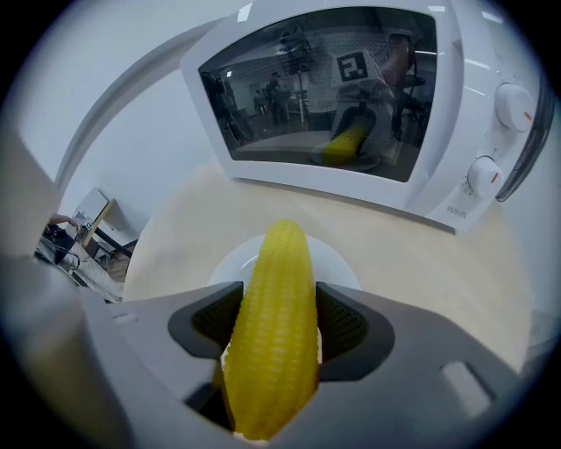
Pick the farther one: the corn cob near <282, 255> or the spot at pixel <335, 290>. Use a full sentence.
In this photo, of the corn cob near <282, 255> and the spot at pixel <335, 290>, the more distant one is the corn cob near <282, 255>.

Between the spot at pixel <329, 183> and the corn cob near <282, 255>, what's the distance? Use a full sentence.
In the real scene, the spot at pixel <329, 183> and the corn cob near <282, 255> are separated by 12.7 centimetres, point to point.

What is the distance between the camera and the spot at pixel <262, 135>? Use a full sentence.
The range from the camera to the spot at pixel <262, 135> is 17.2 centimetres.

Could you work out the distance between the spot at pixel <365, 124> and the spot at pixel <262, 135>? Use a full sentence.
The distance from the spot at pixel <365, 124> to the spot at pixel <262, 135> is 13.4 centimetres.

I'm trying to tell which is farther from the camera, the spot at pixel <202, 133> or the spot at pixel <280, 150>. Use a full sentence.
Of the pair the spot at pixel <202, 133> and the spot at pixel <280, 150>, the one farther out is the spot at pixel <202, 133>.

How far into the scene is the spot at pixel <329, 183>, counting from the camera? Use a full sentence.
Along the camera's viewing axis, the spot at pixel <329, 183> is 17.9 centimetres out.

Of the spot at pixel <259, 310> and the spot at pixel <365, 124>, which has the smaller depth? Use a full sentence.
Weighing the spot at pixel <259, 310> against the spot at pixel <365, 124> for camera distance, the nearer is the spot at pixel <259, 310>.

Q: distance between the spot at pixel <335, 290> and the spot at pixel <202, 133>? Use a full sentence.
The spot at pixel <202, 133> lies at a distance from the spot at pixel <335, 290> of about 76.1 centimetres.

